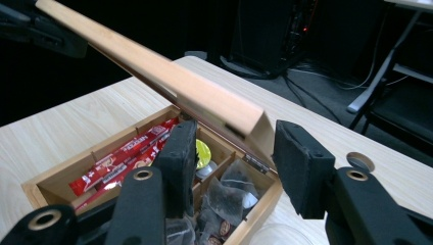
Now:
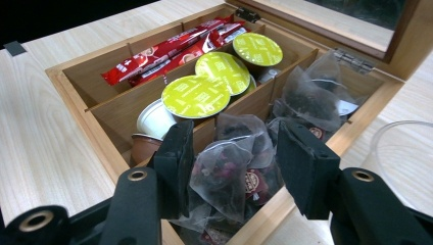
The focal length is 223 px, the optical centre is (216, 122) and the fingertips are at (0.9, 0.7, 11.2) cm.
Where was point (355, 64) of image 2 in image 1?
[259, 165]
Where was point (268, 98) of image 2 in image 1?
[199, 193]
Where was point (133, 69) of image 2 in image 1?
[95, 180]
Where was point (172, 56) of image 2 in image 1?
[127, 162]
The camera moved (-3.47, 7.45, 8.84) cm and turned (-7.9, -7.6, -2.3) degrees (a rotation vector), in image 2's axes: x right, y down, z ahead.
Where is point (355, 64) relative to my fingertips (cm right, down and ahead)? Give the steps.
In image 1: (259, 165)
Lens distortion: small
With the camera's turn undone = (259, 165) rotated by (7.9, 7.6, 2.3) degrees = (288, 137)
Shift in y = 137 - 64 = 73 px
Pixels from centre = 137 - 122 = 15 px
Depth = (focal length * move down - pixels from centre * move ahead) / shift = (223 * 7.45 - 15 * 8.84) / 73 = (1661.35 - 132.6) / 73 = 1528.75 / 73 = 20.9 cm
Right of the camera ≈ 13.2 cm
Down from the camera ≈ -5.5 cm
From the fingertips = (right, down, depth) - fingertips = (13.2, -5.5, 20.9) - (0.9, 0.7, 11.2) = (12.3, -6.2, 9.7) cm
Would the fingertips close on that exact spot? no
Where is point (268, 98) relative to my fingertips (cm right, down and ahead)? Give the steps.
In image 1: (199, 193)
Lens distortion: small
With the camera's turn undone = (199, 193) rotated by (7.9, 7.6, 2.3) degrees = (227, 160)
Shift in y = 160 - 98 = 62 px
Pixels from centre = 160 - 122 = 38 px
Depth = (focal length * move down - pixels from centre * move ahead) / shift = (223 * 7.45 - 38 * 8.84) / 62 = (1661.35 - 335.92) / 62 = 1325.43 / 62 = 21.4 cm
Right of the camera = (x - centre x) * depth / focal length = (268 - 216) * 21.4 / 223 = 5.0 cm
Down from the camera = (y - centre y) * depth / focal length = (98 - 122) * 21.4 / 223 = -2.3 cm
From the fingertips = (right, down, depth) - fingertips = (5.0, -2.3, 21.4) - (0.9, 0.7, 11.2) = (4.1, -3.0, 10.2) cm
Would the fingertips close on that exact spot? no
